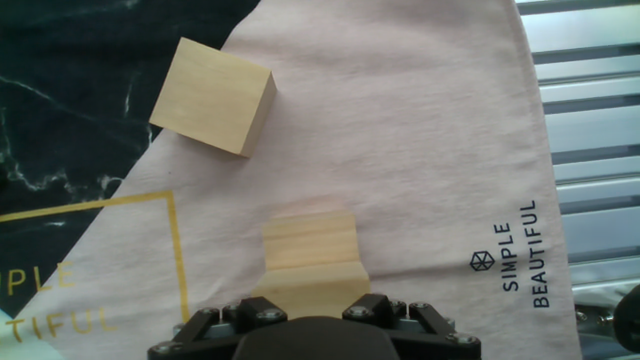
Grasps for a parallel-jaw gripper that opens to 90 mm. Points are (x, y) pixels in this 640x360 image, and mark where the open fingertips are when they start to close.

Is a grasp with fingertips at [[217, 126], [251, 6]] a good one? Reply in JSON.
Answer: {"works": false, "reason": "finger_hits_object"}

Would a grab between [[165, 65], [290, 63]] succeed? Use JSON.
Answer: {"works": true}

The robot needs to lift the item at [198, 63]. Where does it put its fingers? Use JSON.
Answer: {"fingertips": [[233, 170], [237, 45]]}

